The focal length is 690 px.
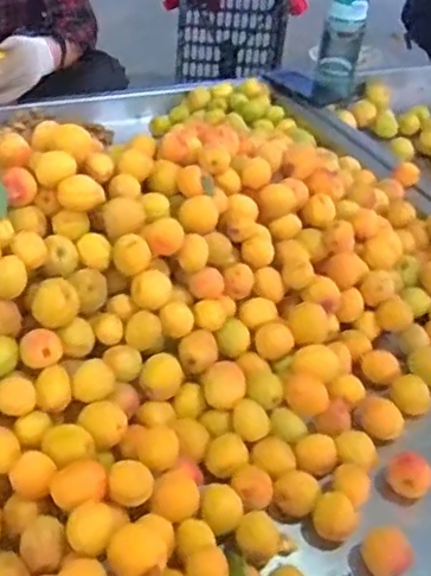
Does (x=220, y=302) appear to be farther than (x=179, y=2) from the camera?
No

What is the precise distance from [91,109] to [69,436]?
737mm

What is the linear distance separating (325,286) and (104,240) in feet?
0.816

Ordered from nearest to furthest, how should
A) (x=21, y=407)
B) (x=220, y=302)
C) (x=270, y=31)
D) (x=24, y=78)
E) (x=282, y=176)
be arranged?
(x=21, y=407) < (x=220, y=302) < (x=282, y=176) < (x=24, y=78) < (x=270, y=31)

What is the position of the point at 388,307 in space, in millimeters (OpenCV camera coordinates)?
(194, 20, 803)

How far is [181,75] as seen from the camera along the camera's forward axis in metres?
1.988

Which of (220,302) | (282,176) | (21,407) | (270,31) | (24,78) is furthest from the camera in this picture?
(270,31)

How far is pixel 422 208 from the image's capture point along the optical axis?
3.202ft

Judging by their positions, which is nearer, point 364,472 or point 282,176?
point 364,472

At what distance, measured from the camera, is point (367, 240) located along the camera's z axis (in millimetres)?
853

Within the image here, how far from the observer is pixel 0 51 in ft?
3.493

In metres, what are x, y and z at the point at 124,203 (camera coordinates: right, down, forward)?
(-0.096, -0.090, 0.721)

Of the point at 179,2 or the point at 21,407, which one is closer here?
the point at 21,407

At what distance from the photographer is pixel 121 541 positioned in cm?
54.8

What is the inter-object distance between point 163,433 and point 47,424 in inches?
4.07

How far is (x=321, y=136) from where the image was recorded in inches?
45.20

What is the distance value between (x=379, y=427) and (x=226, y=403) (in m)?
0.153

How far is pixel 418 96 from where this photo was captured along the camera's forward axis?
147.3 cm

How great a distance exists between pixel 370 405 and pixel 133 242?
28.6cm

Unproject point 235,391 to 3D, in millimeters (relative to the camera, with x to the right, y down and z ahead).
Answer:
(17, 98, 680)

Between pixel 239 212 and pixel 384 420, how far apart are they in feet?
0.862

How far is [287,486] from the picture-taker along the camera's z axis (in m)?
0.633

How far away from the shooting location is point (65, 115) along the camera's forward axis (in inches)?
45.84
